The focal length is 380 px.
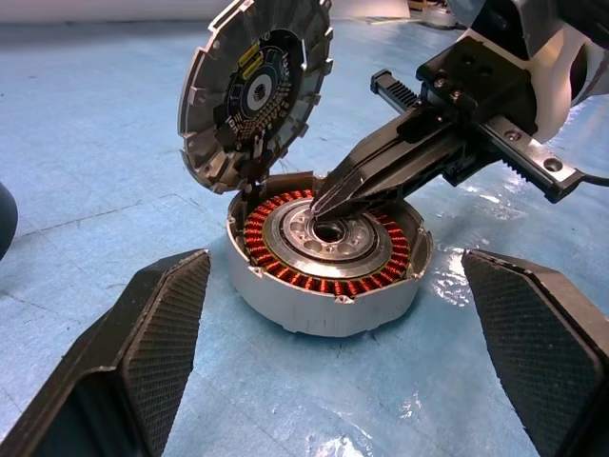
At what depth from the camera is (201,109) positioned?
13.0 centimetres

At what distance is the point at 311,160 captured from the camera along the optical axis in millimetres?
288

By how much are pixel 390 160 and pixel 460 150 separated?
0.107 ft

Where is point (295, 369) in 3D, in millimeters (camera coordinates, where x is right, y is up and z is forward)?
(-4, -56, 150)

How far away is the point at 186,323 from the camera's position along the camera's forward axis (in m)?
0.09

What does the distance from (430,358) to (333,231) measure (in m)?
0.07

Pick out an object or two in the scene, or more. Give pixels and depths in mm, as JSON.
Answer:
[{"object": "motor housing", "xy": [328, 257], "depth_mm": 161}]

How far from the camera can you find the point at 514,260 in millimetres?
88

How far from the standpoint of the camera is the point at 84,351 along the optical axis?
0.201 ft

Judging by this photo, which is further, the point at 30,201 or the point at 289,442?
the point at 30,201

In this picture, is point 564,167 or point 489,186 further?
point 489,186

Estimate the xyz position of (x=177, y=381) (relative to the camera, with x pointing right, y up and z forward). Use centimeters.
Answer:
(-2.8, -3.3, 8.2)

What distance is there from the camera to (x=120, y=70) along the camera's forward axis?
1.304 feet

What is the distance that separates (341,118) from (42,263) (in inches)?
10.90

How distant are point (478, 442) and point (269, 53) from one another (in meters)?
0.17

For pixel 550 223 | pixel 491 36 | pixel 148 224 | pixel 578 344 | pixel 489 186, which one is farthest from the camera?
pixel 489 186

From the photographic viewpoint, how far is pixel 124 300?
0.237ft

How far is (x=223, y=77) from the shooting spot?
0.431 ft
